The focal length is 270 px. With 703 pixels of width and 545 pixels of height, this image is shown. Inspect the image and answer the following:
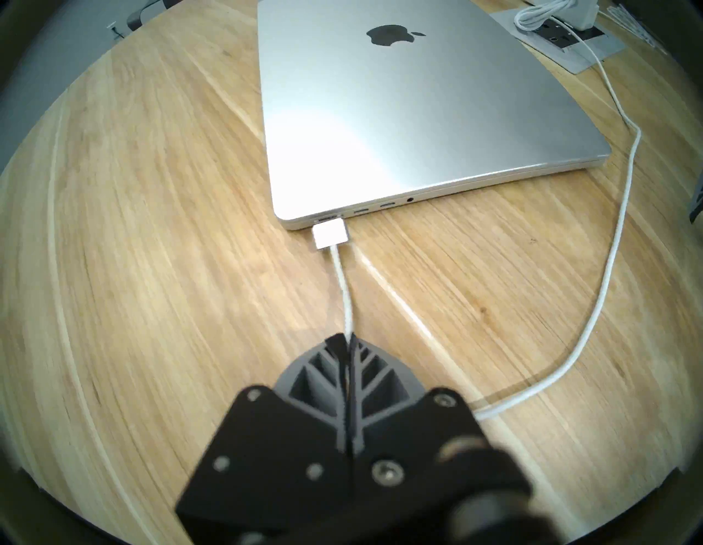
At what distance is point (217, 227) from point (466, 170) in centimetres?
15.0

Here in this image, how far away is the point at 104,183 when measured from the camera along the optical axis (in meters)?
0.188

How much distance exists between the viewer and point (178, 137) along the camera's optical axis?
19.4 centimetres

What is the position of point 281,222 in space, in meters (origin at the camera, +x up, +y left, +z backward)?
(0.026, 0.037, -0.142)

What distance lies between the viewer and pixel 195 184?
0.573 ft

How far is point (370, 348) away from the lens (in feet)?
0.328

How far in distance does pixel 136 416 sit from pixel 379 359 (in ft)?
0.475

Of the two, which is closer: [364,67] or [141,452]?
[141,452]

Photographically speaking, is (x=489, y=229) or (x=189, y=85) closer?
(x=489, y=229)

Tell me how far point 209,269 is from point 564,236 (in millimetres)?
208

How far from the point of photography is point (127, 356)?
0.455 feet

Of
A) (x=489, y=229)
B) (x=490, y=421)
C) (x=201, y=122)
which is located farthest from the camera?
(x=201, y=122)

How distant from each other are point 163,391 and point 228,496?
0.116 metres

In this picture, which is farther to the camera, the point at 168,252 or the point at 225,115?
the point at 225,115

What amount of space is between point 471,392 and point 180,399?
14.8 centimetres

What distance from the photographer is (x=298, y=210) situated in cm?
14.0

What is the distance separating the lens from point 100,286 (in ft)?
0.512

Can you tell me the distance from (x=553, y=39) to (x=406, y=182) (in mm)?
280

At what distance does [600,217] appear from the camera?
0.142 metres

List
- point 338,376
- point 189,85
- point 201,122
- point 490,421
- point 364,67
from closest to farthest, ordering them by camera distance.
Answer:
point 338,376, point 490,421, point 364,67, point 201,122, point 189,85

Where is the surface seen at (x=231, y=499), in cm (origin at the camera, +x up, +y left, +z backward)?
(-4.6, 2.4, -4.5)

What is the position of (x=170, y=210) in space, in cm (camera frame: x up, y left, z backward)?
(4.1, 12.2, -16.9)

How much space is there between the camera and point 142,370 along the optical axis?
0.444 ft
